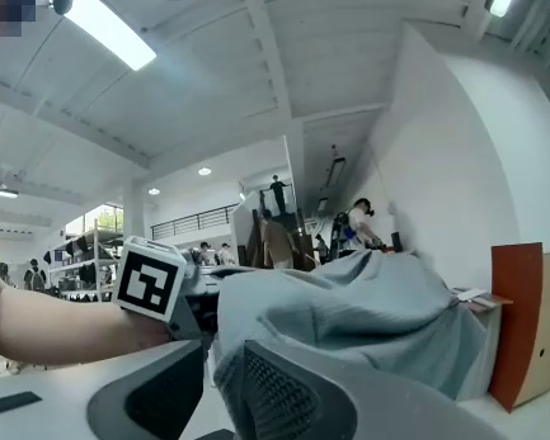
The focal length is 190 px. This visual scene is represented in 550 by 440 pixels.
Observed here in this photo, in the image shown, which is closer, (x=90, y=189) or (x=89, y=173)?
(x=89, y=173)

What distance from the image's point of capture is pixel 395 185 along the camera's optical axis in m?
2.59

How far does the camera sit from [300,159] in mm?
3145

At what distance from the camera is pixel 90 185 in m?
2.43

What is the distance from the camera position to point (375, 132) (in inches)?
110.47

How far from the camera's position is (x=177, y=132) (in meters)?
2.19

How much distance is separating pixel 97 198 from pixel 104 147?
148.7cm

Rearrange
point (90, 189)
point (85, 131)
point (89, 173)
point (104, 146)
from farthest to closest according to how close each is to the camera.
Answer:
point (90, 189)
point (89, 173)
point (104, 146)
point (85, 131)

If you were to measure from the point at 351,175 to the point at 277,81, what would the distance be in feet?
10.63

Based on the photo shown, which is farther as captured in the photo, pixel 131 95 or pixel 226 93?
pixel 226 93

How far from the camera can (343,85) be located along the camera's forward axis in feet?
6.76

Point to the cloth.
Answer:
(377, 303)

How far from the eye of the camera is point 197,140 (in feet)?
7.88

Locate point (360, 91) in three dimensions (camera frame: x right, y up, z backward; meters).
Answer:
(1.086, 1.547, -2.181)

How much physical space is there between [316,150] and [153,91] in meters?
2.67

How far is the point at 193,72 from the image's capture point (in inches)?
58.83

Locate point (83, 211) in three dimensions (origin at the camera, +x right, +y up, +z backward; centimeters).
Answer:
(-371.3, 32.3, -262.2)

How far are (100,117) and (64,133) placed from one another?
55.6 centimetres
